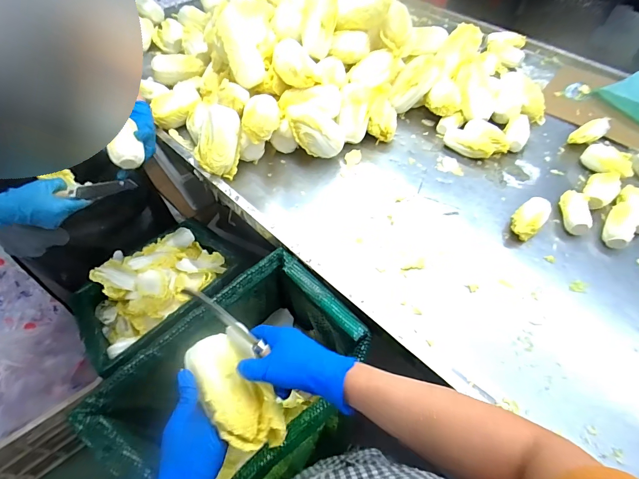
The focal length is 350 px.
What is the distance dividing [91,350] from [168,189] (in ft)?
3.301

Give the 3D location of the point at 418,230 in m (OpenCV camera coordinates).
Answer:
(0.198, -0.017, 0.704)

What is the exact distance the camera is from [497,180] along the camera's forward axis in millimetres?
792

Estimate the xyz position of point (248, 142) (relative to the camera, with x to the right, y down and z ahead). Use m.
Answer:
(-0.157, -0.213, 0.775)

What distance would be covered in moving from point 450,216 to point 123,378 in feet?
2.152

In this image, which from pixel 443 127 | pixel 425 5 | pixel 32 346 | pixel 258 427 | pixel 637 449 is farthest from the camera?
pixel 425 5

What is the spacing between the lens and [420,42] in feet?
3.204

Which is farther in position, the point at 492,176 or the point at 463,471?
the point at 492,176

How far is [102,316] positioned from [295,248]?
587 mm

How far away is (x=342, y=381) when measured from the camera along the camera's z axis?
372 mm

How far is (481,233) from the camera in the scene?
0.725m

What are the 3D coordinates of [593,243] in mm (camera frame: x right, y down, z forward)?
(546, 8, 702)

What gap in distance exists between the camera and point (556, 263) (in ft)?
2.193

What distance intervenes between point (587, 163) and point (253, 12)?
85.4cm

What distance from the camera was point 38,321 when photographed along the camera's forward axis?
1038 millimetres

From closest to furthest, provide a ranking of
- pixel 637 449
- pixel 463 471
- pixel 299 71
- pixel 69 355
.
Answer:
1. pixel 463 471
2. pixel 637 449
3. pixel 299 71
4. pixel 69 355

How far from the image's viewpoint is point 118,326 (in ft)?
2.940

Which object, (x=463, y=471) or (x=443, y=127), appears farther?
(x=443, y=127)

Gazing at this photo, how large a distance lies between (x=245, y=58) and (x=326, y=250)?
0.451 m

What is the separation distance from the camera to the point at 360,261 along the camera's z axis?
0.659 meters

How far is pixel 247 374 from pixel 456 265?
0.440 m

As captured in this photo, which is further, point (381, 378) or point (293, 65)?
point (293, 65)

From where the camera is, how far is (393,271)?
25.69 inches
